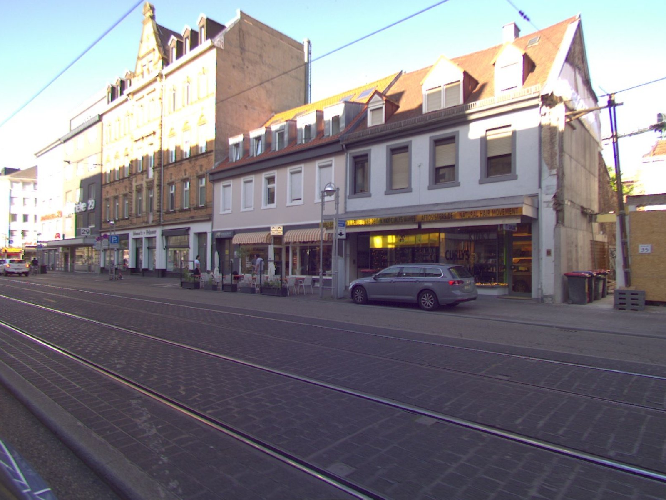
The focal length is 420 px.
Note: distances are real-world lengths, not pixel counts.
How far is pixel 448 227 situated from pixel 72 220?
161ft

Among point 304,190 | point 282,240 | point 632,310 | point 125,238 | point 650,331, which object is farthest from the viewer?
point 125,238

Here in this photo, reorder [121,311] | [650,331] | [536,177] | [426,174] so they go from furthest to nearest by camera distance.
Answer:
[426,174] → [536,177] → [121,311] → [650,331]

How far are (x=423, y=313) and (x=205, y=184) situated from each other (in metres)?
21.9

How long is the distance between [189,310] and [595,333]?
414 inches

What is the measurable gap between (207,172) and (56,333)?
2220 cm

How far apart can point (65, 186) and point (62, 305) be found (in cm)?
4625

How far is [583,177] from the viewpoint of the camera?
1715 cm

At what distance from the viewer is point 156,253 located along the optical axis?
41709 millimetres

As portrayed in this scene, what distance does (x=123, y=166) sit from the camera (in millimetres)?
39961

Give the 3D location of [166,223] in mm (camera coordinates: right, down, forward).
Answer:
(-13511, -2089, 33801)

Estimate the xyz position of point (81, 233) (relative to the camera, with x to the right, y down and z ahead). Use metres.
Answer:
(-25.88, -1.59, 43.13)

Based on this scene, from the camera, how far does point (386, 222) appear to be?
17171 mm

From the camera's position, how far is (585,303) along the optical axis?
547 inches

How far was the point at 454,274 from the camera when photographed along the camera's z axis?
511 inches

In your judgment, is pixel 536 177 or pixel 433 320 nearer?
pixel 433 320

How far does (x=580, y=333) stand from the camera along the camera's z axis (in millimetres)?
9430

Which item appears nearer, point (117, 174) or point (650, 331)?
point (650, 331)

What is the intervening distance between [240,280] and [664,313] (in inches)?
709

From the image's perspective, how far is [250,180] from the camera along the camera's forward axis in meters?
26.5

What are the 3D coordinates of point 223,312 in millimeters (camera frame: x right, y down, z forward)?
(-3080, 1700, 11714)

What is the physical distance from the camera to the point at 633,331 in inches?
378

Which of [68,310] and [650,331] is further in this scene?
[68,310]
